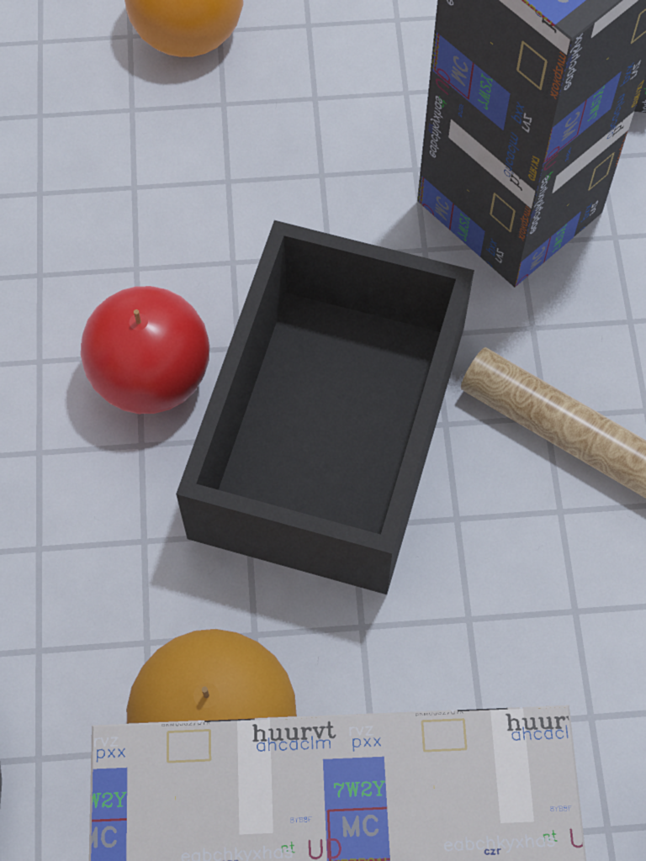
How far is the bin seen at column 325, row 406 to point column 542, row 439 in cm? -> about 11.2 centimeters
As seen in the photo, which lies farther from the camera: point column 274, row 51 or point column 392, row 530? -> point column 274, row 51
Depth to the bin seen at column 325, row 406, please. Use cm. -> about 76.8 centimeters
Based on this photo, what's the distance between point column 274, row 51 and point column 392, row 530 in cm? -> about 32.9 centimeters
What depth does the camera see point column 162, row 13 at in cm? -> about 81.4 centimeters
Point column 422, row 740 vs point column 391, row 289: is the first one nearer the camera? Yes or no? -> yes
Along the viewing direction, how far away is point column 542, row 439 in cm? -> about 76.3 centimeters
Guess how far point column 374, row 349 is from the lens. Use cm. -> about 78.1 centimeters
